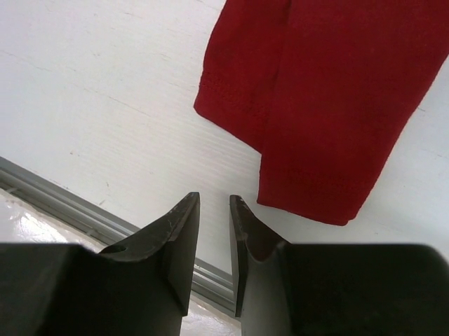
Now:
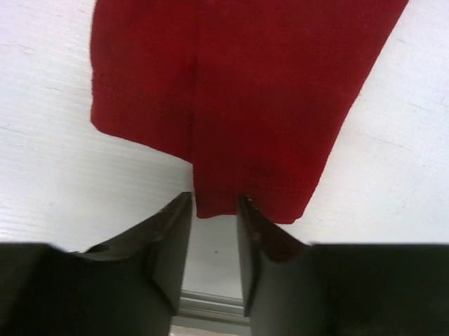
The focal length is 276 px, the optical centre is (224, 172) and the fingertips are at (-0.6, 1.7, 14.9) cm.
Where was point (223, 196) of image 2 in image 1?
[284, 185]
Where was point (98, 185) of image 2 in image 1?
[186, 162]
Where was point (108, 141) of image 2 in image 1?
[202, 126]
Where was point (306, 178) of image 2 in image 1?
[361, 178]
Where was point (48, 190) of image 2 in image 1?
[150, 161]
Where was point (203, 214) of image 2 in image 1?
[262, 201]
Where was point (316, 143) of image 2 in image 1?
[374, 148]
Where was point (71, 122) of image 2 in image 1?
[179, 110]
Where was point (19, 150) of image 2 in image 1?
[141, 127]
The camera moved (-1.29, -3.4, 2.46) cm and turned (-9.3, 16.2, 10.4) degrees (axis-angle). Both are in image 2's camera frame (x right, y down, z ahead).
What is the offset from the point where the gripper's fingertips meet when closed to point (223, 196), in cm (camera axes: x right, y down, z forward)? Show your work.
Same point in image 1: (284, 185)
Lens distortion: small
Corrected for the turn = (284, 185) rotated by (9.3, -16.2, -10.4) degrees = (203, 136)
Parallax in y = 136 − 196 = -60 px
Pixels from centre = 136 − 172 = -36 px
Depth = (focal length × move down − pixels from centre × move ahead) / parallax = (276 × (-3.4) − (-36) × 2.46) / (-60) = (-938.4 − (-88.56)) / (-60) = -849.84 / (-60) = 14.2 cm
Right of the camera = (x − centre x) × depth / focal length = (223 − 224) × 14.2 / 276 = -0.1 cm
Down from the camera = (y − centre y) × depth / focal length = (196 − 172) × 14.2 / 276 = 1.2 cm
From the fingertips = (right, down, depth) − fingertips = (-0.1, 1.2, 14.2) − (-0.6, 1.7, 14.9) = (0.5, -0.5, -0.7) cm
Would the fingertips close on that exact spot? yes
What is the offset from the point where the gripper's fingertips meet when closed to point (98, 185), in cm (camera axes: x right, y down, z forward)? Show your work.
Same point in image 1: (186, 162)
Lens distortion: small
Corrected for the turn = (186, 162) rotated by (9.3, -16.2, -10.4) degrees = (94, 129)
Parallax in y = 129 − 185 = -56 px
Pixels from centre = 129 − 172 = -43 px
Depth = (focal length × move down − pixels from centre × move ahead) / parallax = (276 × (-3.4) − (-43) × 2.46) / (-56) = (-938.4 − (-105.78)) / (-56) = -832.62 / (-56) = 14.9 cm
Right of the camera = (x − centre x) × depth / focal length = (98 − 224) × 14.9 / 276 = -6.8 cm
Down from the camera = (y − centre y) × depth / focal length = (185 − 172) × 14.9 / 276 = 0.7 cm
From the fingertips = (right, down, depth) − fingertips = (-6.8, 0.7, 14.9) − (-0.6, 1.7, 14.9) = (-6.2, -1.0, 0.0) cm
Would the fingertips close on that exact spot? no
